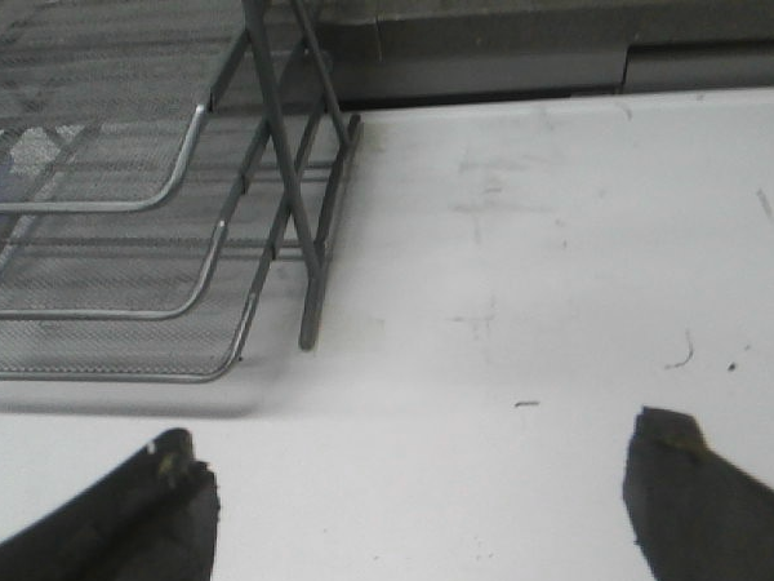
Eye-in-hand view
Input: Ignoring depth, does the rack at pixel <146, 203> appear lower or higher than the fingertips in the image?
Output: Higher.
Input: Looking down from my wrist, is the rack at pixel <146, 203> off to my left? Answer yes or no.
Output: Yes.
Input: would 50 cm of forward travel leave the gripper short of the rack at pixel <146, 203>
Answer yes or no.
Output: No.
